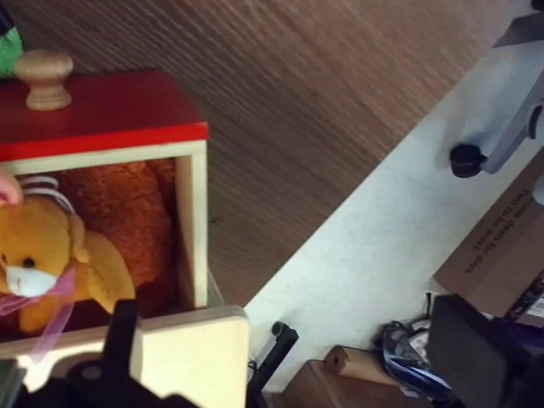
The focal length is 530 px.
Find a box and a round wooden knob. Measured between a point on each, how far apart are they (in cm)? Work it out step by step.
Box: at (532, 253), depth ≈ 125.2 cm
Round wooden knob: at (41, 67), depth ≈ 20.1 cm
Offset in the image plane ≈ 84.5 cm
Depth offset = 125.2 - 20.1 = 105.1 cm
Distance = √(offset in the image plane² + depth offset²) = √(84.5² + 105.1²) = 134.9 cm
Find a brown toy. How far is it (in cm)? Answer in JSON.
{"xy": [41, 241], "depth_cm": 20.3}
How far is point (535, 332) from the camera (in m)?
1.432
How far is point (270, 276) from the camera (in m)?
0.374
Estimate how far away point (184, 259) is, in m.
0.244
